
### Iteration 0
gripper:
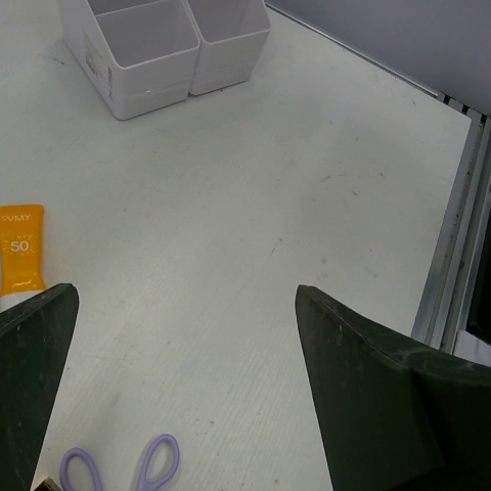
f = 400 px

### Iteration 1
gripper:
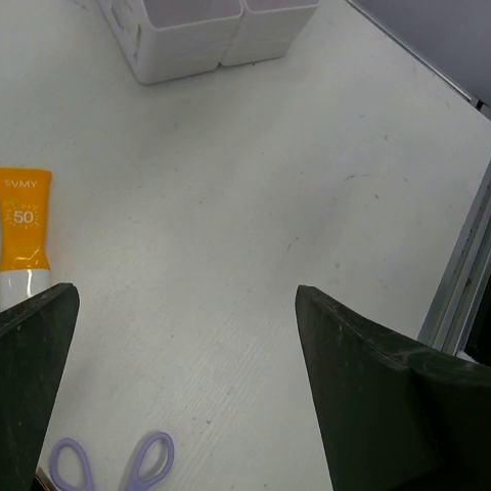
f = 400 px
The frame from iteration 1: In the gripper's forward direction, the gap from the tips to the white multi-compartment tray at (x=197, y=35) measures 11.3 inches.

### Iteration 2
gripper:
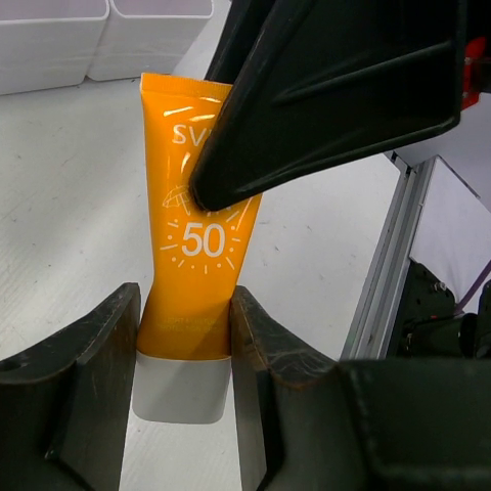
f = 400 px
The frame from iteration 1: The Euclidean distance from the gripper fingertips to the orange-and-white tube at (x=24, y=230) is 7.6 inches.

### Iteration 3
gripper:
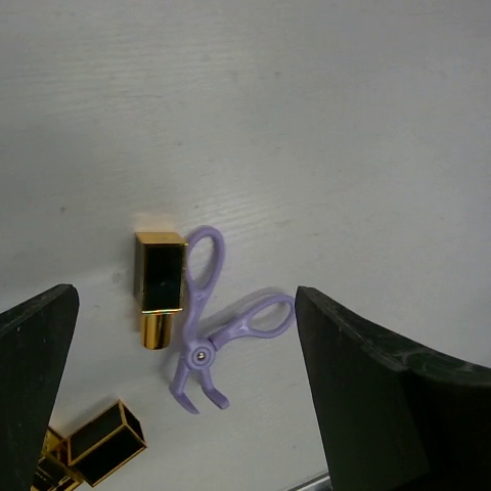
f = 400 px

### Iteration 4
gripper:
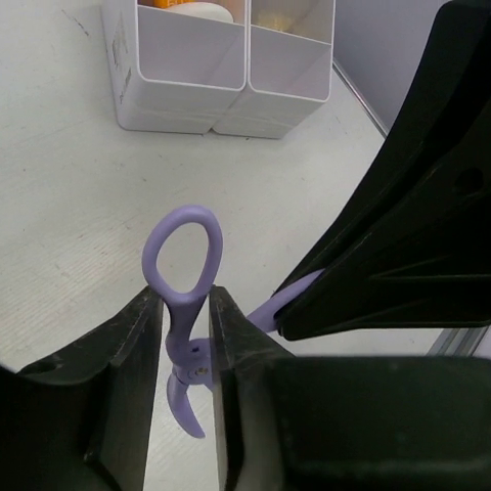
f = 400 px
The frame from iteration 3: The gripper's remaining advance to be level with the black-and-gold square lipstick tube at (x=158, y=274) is 1.4 inches.
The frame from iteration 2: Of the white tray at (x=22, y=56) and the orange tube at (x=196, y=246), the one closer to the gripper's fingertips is the orange tube.
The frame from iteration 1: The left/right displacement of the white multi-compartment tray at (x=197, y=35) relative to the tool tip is 0.1 inches to the right.
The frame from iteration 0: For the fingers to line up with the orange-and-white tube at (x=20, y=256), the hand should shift 5.5 inches to the left.
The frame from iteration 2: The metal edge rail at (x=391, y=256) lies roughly 14.7 inches from the fingertips.
